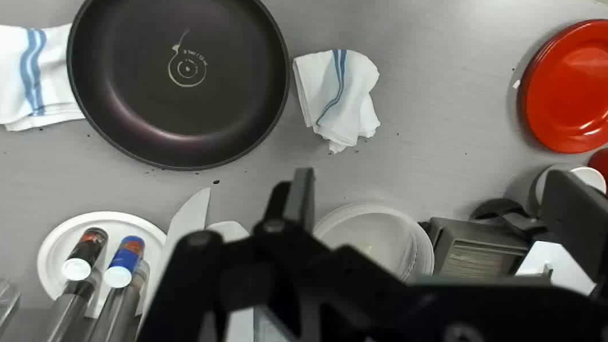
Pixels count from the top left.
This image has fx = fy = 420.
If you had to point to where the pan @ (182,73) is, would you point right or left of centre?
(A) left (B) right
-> A
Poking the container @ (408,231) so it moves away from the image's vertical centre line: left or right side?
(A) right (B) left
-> B
